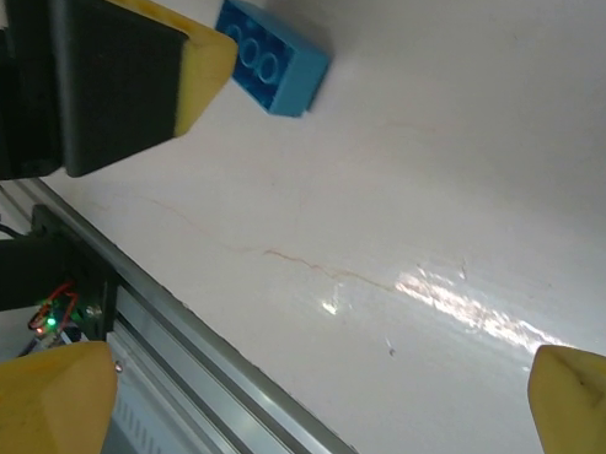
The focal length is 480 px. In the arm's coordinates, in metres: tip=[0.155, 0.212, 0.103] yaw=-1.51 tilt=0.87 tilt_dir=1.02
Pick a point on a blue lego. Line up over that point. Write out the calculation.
Blue lego: at (282, 69)
Going straight down, the gripper lands at: (516, 294)
Offset right in the picture ≈ -0.095 m
Offset up in the picture ≈ 0.087 m
Picture right, in the arm's axes = (cos(yaw), sin(yaw)) = (cos(-1.51), sin(-1.51)) = (0.061, -0.998)
Picture up, in the arm's axes = (-sin(yaw), cos(yaw)) = (0.998, 0.061)
Move = offset right * picture right + offset up * picture up = -0.095 * (0.061, -0.998) + 0.087 * (0.998, 0.061) = (0.081, 0.100) m
New position = tip + move = (0.155, 0.212) + (0.081, 0.100) = (0.236, 0.312) m
Distance to move = sqrt(0.081^2 + 0.100^2) = 0.129 m
Lined up before moving (within 0.02 m)? 0.129 >= 0.02, so no
